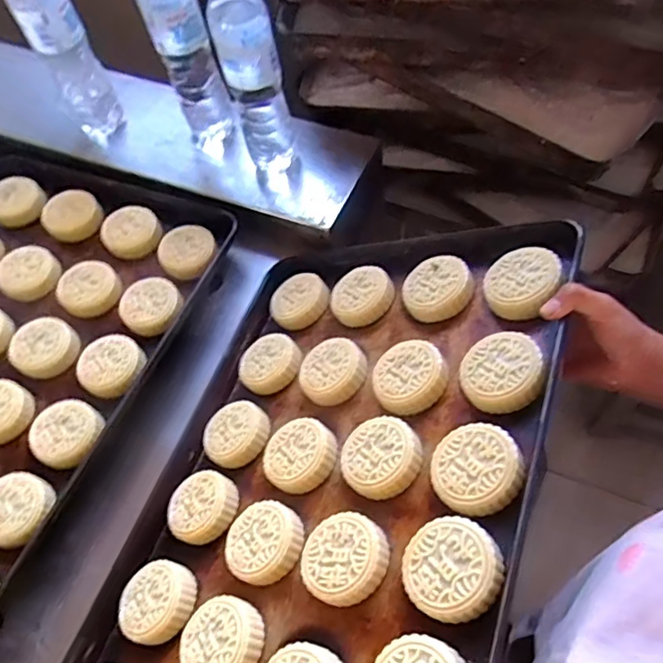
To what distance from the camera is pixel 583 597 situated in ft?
1.06

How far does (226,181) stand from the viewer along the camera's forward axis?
0.84 metres

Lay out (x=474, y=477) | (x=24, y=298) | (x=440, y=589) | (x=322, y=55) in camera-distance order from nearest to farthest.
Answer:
1. (x=440, y=589)
2. (x=474, y=477)
3. (x=24, y=298)
4. (x=322, y=55)

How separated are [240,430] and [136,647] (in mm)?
221

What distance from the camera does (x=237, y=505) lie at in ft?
1.76

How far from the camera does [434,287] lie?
0.55 meters

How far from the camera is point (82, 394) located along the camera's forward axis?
26.20 inches

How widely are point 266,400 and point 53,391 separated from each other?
25.8 cm

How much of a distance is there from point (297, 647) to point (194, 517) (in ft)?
0.62

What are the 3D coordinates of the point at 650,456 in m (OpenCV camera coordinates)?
(0.860, 0.337, 1.335)

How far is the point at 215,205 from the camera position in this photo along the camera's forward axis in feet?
2.50

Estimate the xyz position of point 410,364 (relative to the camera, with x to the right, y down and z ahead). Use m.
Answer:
(0.076, 0.033, 0.503)

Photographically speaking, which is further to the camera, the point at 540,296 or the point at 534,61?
the point at 534,61

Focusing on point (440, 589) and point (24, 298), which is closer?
point (440, 589)

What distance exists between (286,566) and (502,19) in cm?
70.6

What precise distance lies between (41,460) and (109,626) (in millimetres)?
194

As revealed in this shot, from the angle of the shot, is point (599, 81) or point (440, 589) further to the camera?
point (599, 81)

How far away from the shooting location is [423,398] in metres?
0.48

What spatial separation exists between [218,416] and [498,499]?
33.0cm

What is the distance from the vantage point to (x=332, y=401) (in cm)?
54.9

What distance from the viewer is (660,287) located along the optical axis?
3.751 ft

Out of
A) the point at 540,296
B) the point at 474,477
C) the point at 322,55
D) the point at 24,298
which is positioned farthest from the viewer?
the point at 322,55

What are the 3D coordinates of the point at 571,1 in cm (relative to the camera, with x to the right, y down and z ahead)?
(28.5, -38.0, 66.4)
